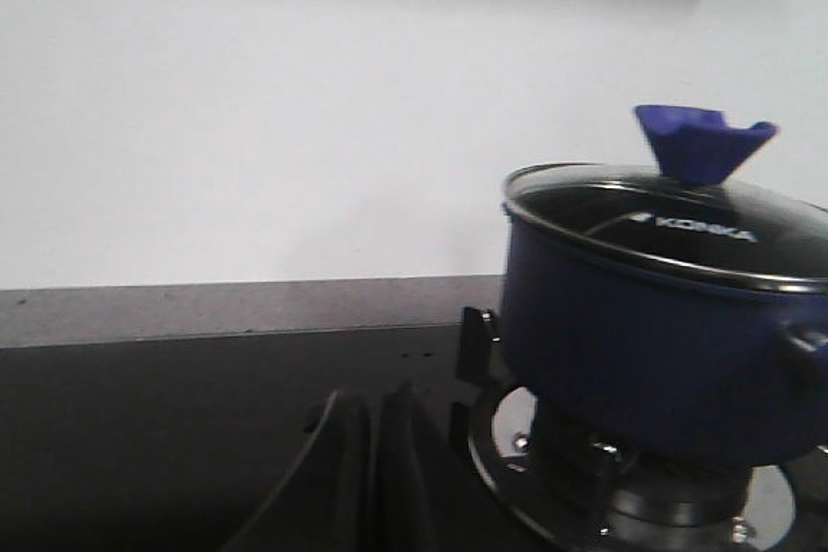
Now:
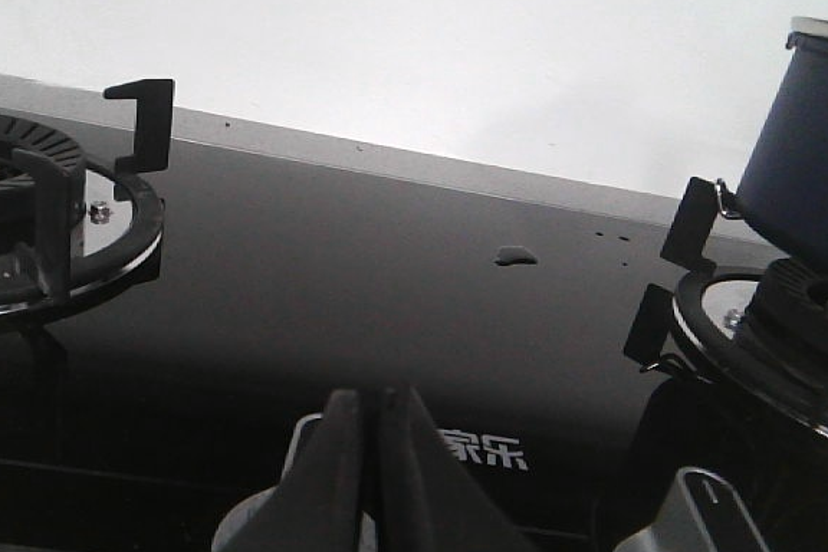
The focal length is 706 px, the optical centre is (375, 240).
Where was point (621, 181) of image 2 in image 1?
[430, 269]
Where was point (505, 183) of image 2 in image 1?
[319, 302]
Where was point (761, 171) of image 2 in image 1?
[505, 325]
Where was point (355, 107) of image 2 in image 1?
[158, 253]
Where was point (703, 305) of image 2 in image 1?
[493, 429]
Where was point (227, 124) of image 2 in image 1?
[23, 300]
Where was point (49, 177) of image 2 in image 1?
out of view
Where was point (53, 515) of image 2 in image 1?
out of view
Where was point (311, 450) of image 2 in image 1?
on the gripper
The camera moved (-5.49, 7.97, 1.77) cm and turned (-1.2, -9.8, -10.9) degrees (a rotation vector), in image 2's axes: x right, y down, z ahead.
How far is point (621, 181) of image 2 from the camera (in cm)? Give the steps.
Match in image 1: (430, 269)
Lens distortion: small
Corrected for the turn = (430, 269) rotated by (1.2, 9.8, 10.9) degrees = (548, 277)
Disparity in y = 277 - 181 = 96 px
Pixels from centre = 277 - 240 = 37 px
Depth = (focal length × move down - pixels from centre × move ahead) / disparity = (706 × 7.97 - 37 × 1.77) / 96 = (5626.82 - 65.49) / 96 = 5561.33 / 96 = 57.9 cm
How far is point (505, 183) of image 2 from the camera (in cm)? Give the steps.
Match in image 1: (319, 302)
Lens distortion: small
Corrected for the turn = (319, 302) rotated by (1.2, 9.8, 10.9) degrees = (430, 287)
Disparity in y = 287 - 183 = 104 px
Pixels from centre = 287 - 240 = 47 px
Depth = (focal length × move down - pixels from centre × move ahead) / disparity = (706 × 7.97 - 47 × 1.77) / 104 = (5626.82 - 83.19) / 104 = 5543.63 / 104 = 53.3 cm
